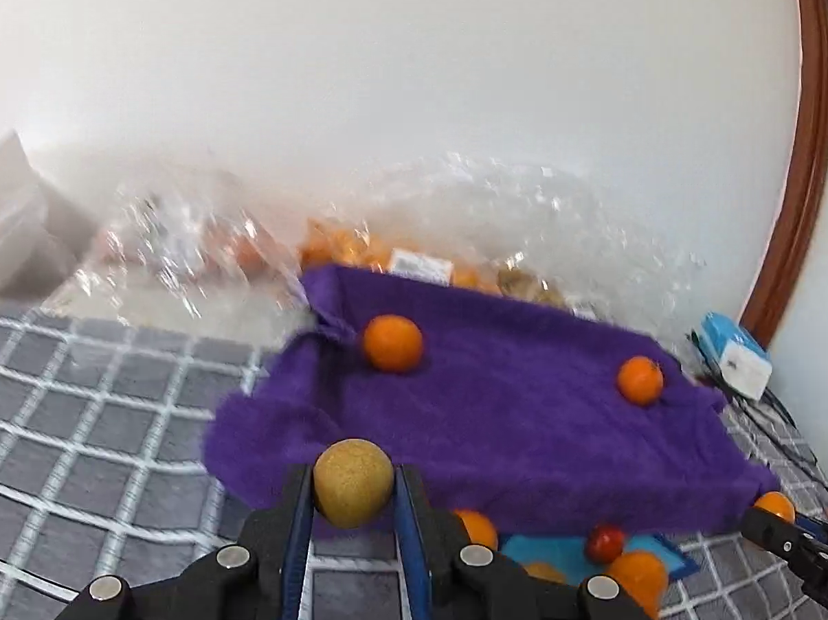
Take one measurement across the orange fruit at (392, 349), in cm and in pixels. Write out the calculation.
Actual size ≈ 3.8 cm
Endpoints: (392, 314), (392, 372)
Size in pixels = 372 - 314 = 58 px
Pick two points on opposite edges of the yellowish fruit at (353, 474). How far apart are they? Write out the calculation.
Actual size ≈ 2.5 cm
Endpoints: (353, 439), (353, 527)
Size in pixels = 527 - 439 = 88 px
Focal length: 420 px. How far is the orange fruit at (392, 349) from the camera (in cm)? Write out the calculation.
Depth = focal length · actual size / size in pixels = 420 · 3.8 / 58 = 27.5 cm
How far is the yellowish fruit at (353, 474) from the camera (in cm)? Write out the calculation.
Depth = focal length · actual size / size in pixels = 420 · 2.5 / 88 = 11.9 cm
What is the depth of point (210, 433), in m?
0.158
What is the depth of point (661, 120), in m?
0.369
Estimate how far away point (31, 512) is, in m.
0.143
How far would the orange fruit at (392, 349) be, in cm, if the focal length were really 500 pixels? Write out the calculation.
Depth = focal length · actual size / size in pixels = 500 · 3.8 / 58 = 32.8 cm
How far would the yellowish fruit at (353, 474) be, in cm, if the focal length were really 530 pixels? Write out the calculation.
Depth = focal length · actual size / size in pixels = 530 · 2.5 / 88 = 15.1 cm
